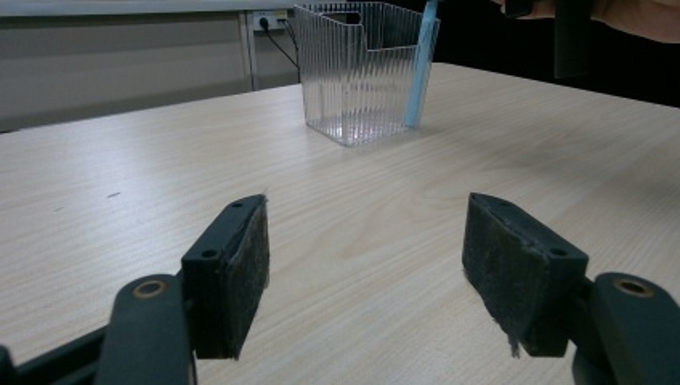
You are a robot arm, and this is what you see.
Query: Which one is more distant from the lens: pixel 445,130 or pixel 449,364?
[a] pixel 445,130 [b] pixel 449,364
Result: [a] pixel 445,130
Query: depth from camera for pixel 151,239
[a] 1.7in [b] 3.7in [c] 8.1in [d] 0.8in
Result: [c] 8.1in
Query: Between pixel 37,34 and pixel 10,201, what's closest to the camera?
[a] pixel 37,34 [b] pixel 10,201
Result: [b] pixel 10,201
Query: So how far away from us is pixel 379,218 in this picture?
[a] 18.9in [b] 9.0in [c] 83.4in [d] 39.7in
Result: [b] 9.0in
Query: Judging from the image, how far is pixel 379,218 from pixel 37,34?
[a] 125.0in [b] 59.5in
Result: [b] 59.5in
Query: Please determine how far apart pixel 48,105 and pixel 445,130 are.
[a] 40.5in [b] 59.4in
Result: [b] 59.4in
